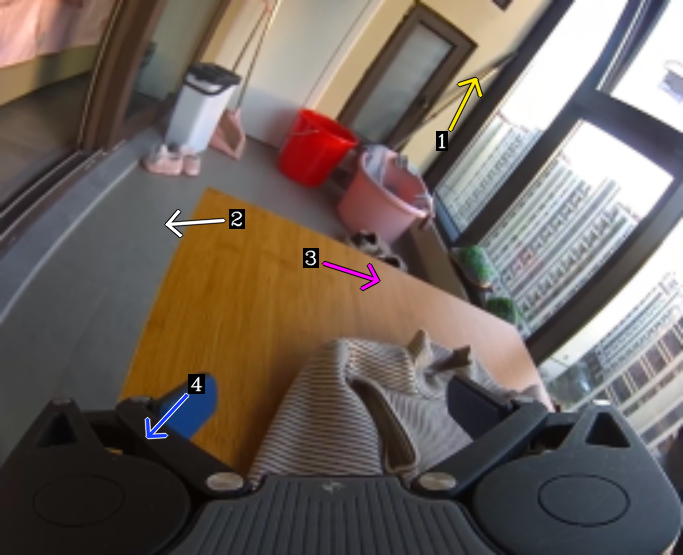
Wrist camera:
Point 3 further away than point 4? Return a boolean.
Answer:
true
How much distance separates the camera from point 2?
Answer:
Roughly 103.5 cm from the viewpoint.
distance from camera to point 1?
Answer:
Its depth is about 171.2 cm.
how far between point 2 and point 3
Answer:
Close to 86.6 cm.
